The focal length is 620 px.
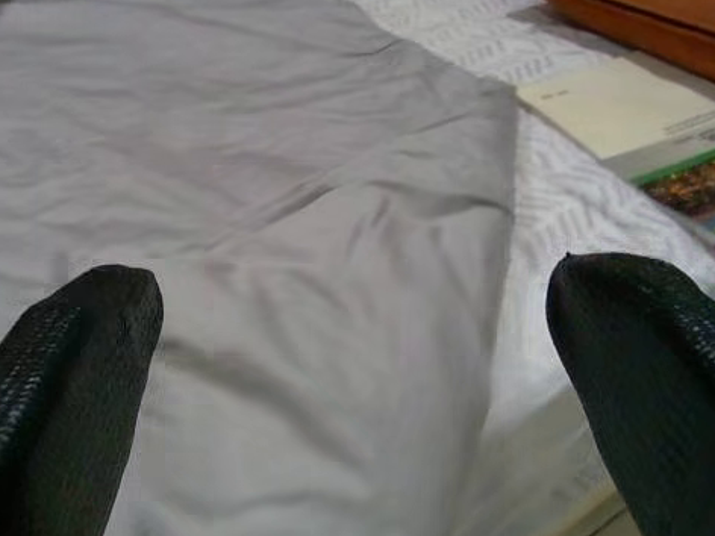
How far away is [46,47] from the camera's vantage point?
2.447ft

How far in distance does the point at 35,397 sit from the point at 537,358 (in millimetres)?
398

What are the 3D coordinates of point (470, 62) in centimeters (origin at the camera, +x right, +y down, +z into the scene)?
(13.6, -24.9, 73.7)

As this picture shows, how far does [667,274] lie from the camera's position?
0.084 m

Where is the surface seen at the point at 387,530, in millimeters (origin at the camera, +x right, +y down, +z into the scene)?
(14, 126, 302)

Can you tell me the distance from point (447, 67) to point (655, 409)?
65.4cm

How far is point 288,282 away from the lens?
37.9cm

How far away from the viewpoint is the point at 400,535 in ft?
0.998

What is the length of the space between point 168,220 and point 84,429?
45.1 centimetres

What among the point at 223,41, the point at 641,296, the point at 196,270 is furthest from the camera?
the point at 223,41

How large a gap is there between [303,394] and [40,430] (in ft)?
0.870

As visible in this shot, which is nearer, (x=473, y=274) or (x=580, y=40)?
(x=473, y=274)

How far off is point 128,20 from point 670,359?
861 millimetres

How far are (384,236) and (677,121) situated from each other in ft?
1.284

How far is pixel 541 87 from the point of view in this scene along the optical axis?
2.210 ft

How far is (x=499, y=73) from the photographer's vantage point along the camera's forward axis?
715mm

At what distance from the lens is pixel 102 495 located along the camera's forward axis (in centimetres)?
7.7

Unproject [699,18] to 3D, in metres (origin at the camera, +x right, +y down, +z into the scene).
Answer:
(0.342, -0.251, 0.620)

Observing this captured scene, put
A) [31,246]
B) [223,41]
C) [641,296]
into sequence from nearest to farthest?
[641,296], [31,246], [223,41]

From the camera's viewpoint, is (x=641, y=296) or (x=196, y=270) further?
(x=196, y=270)

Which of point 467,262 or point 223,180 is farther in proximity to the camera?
point 223,180

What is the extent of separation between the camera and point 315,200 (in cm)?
44.9

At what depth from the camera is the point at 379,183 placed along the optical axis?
446 mm
